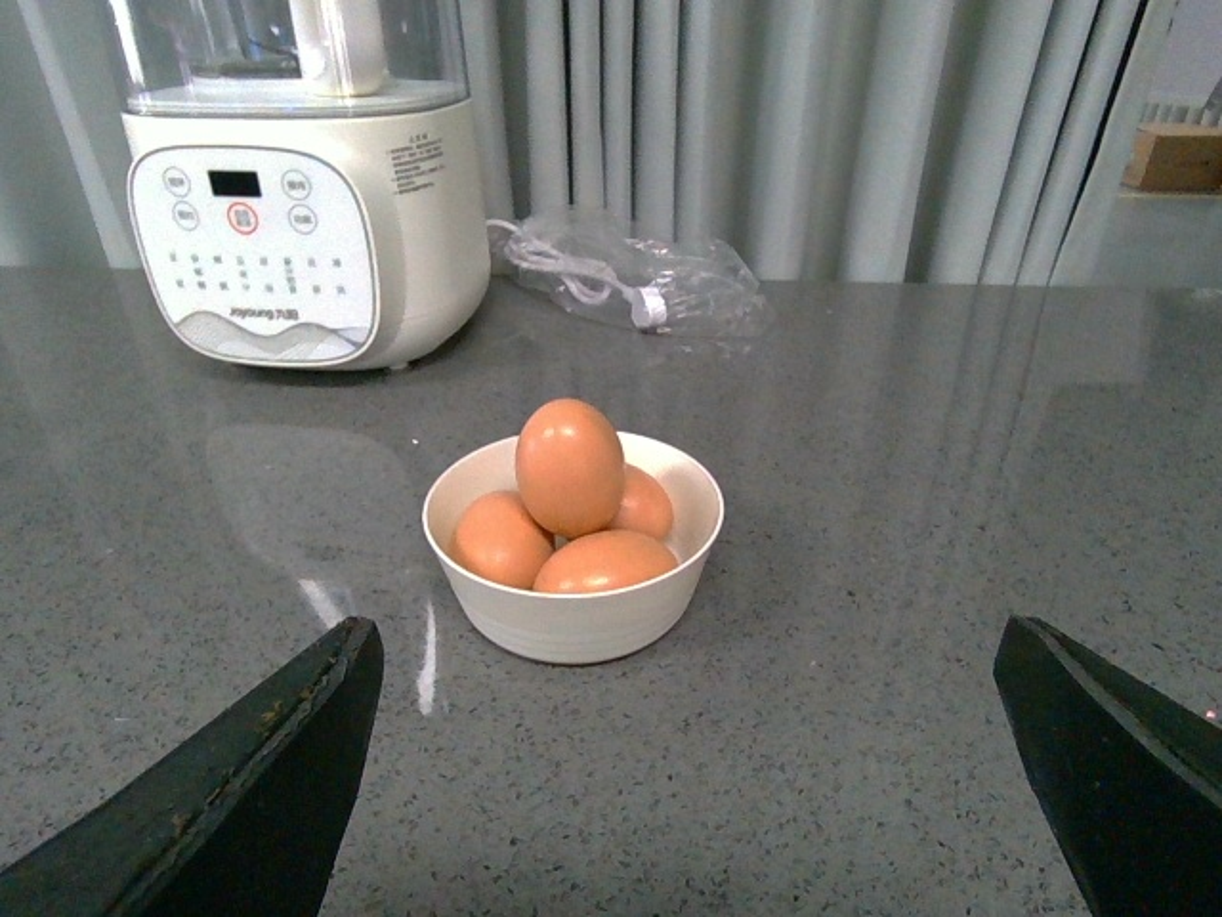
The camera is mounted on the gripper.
1. Measure the width of the egg near column 569, row 453 from the image. [centimeters] A rough figure will do.
4
